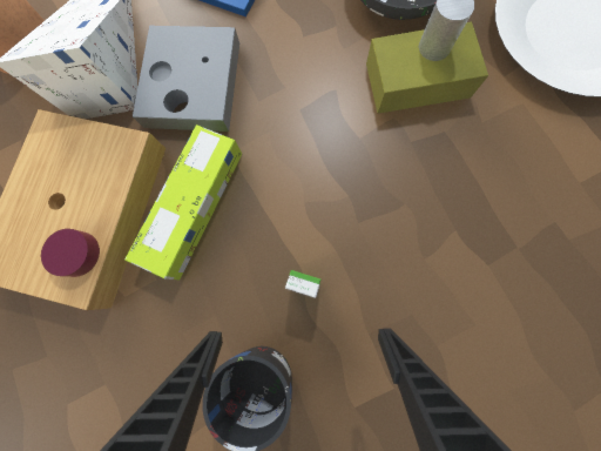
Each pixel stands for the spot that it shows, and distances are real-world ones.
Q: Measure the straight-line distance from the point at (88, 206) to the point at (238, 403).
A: ~20.3 cm
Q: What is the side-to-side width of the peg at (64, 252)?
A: ~3.7 cm
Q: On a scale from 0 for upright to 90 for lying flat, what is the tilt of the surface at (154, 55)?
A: ~89 degrees
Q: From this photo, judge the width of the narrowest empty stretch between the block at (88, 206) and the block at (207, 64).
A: ~1.5 cm
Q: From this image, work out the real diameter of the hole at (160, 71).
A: ~2.2 cm
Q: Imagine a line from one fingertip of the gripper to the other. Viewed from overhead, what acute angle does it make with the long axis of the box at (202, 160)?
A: ~65 degrees
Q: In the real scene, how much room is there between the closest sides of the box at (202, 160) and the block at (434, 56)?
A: ~13.4 cm
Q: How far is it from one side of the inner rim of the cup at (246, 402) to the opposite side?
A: ~5.2 cm
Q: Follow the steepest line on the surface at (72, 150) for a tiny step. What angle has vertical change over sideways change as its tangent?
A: ~0 degrees
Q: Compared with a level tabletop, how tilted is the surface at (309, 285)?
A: ~0 degrees
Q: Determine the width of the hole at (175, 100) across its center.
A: ~2.4 cm
